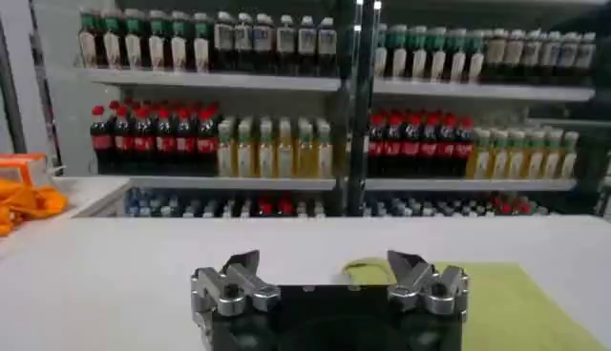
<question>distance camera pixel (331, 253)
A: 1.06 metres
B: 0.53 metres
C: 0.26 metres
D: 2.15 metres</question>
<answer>B</answer>
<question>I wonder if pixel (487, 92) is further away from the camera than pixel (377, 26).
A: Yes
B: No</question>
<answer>A</answer>
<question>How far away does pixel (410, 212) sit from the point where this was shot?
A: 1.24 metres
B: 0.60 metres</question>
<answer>A</answer>
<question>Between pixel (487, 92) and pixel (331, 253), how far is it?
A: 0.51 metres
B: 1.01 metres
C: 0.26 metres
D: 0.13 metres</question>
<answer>B</answer>
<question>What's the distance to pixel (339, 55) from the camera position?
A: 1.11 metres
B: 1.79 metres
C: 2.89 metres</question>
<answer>A</answer>
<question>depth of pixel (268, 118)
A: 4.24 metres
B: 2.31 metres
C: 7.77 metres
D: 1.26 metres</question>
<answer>D</answer>
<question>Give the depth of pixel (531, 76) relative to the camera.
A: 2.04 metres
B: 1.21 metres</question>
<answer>B</answer>
